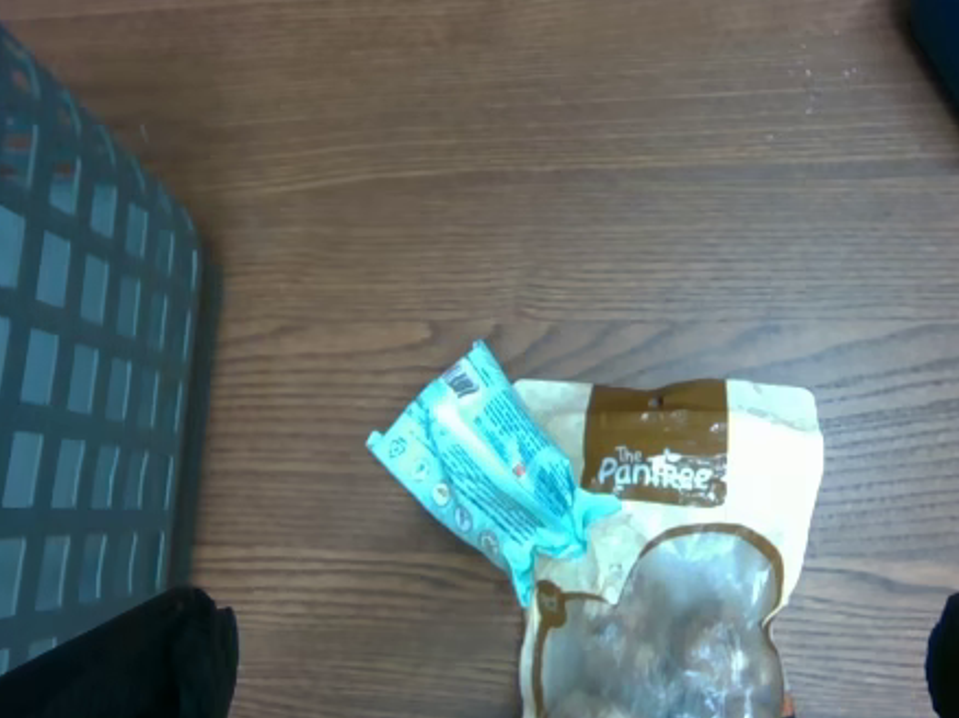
(1) If the hand keeps moving straight where it points, how far until the fingertips are level with the snack packet near (655, 697) (centimeters)?
Solution: 14.6
(2) My fingers vs the snack packet near (655, 697): how far apart, left to right (centimeters)?
Solution: right 4.1
(3) What's the sideways correction so the jaws line up with the teal packet near (465, 452) (centimeters)?
Solution: left 4.5
(4) What's the remaining forward stroke to the teal packet near (465, 452) (centimeters)?
Solution: 21.5
